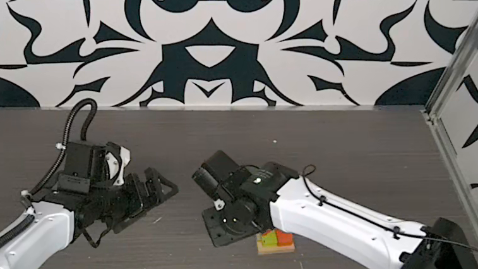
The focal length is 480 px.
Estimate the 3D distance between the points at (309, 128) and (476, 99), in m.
0.386
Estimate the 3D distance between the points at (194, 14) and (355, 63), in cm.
42.6
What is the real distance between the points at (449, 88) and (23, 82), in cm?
107.2
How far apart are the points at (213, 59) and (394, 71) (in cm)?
45.1
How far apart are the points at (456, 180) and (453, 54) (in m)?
0.303
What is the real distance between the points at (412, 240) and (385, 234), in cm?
2.8
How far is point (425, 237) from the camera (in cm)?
51.1
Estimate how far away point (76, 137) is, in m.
1.236
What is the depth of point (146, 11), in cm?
106.6
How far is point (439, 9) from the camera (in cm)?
105.6
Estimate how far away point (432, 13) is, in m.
1.079
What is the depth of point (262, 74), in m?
1.200
